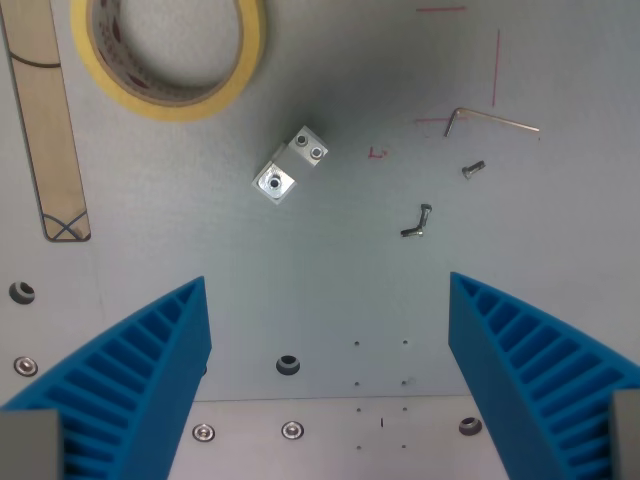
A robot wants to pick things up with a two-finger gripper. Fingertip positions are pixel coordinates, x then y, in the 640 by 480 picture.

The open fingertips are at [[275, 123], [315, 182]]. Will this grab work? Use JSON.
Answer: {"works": true}

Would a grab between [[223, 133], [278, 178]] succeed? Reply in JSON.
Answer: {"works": false, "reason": "finger_hits_object"}

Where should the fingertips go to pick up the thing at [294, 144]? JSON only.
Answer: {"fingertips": [[265, 135], [317, 181]]}

